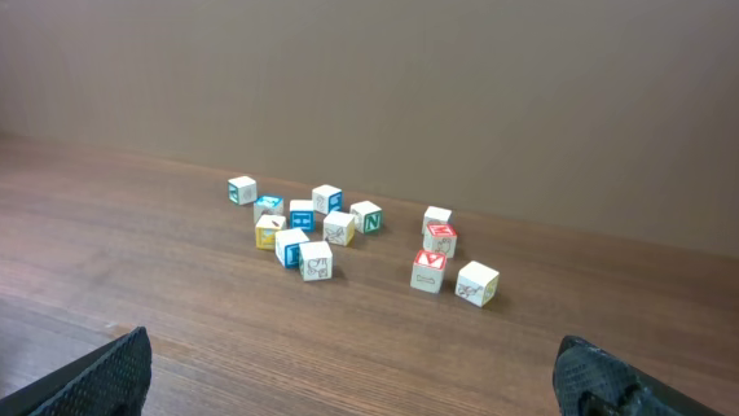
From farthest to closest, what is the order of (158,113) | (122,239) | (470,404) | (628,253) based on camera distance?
(158,113) → (628,253) → (122,239) → (470,404)

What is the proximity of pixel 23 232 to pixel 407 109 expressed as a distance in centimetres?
50.6

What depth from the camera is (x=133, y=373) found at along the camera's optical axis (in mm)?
87

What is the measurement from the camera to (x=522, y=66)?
525mm

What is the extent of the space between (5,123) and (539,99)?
1.003 metres

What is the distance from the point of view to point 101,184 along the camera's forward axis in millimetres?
619

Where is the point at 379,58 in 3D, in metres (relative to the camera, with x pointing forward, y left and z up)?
(0.569, -0.014, 0.202)

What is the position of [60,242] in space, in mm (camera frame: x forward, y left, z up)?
(469, 358, -41)

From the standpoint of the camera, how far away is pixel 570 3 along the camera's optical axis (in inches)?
19.03

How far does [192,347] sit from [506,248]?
0.379 metres

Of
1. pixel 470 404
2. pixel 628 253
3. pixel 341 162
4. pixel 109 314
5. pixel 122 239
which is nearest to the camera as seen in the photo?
pixel 470 404

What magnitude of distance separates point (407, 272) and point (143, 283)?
27.7 cm

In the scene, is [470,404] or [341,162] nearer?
[470,404]

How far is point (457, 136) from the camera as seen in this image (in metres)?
0.584

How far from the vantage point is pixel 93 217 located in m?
0.531

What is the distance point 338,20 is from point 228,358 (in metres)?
0.443

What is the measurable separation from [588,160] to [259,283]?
43.6cm

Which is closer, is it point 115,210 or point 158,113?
point 115,210

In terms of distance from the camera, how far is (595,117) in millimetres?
527

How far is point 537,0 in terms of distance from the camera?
1.610 ft

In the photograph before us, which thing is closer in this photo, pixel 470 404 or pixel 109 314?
pixel 470 404

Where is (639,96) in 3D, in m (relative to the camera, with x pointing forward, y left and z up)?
(0.504, -0.320, 0.132)

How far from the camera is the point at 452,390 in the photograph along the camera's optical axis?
13.01 inches
